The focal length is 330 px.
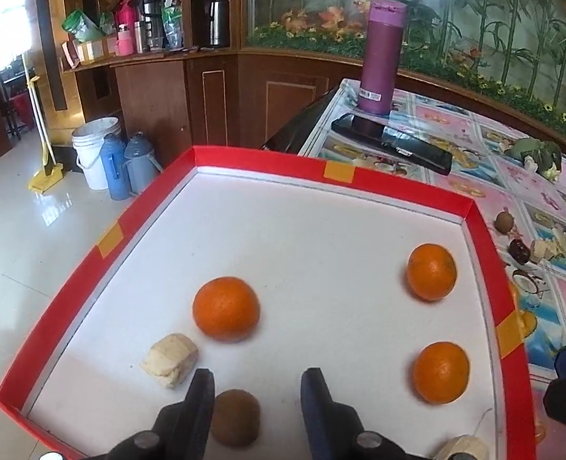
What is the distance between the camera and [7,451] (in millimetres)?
564

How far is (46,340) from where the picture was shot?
0.136 m

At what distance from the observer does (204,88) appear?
1.382 m

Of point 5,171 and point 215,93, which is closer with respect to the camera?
point 215,93

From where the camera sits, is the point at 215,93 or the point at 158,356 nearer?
the point at 158,356

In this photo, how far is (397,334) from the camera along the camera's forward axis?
0.171 m

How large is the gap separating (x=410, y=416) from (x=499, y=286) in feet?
0.366

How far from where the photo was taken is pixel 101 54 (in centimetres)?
141.3

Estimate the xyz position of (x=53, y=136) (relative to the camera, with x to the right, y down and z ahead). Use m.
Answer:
(-1.534, -0.737, 1.786)

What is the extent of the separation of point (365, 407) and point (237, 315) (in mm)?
77

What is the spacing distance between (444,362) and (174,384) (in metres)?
0.126

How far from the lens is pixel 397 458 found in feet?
0.200

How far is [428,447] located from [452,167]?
15.21 inches

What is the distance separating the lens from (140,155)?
142.8 cm

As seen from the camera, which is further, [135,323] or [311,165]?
[311,165]

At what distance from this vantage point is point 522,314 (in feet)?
0.689

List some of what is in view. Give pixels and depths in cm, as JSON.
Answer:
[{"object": "red-rimmed white tray", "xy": [329, 172], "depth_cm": 27.7}, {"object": "brown round fruit", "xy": [235, 417], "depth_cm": 11.5}, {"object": "pale chunk", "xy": [169, 359], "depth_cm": 12.6}]

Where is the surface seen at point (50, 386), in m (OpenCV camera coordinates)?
(-0.127, 0.079, 0.129)
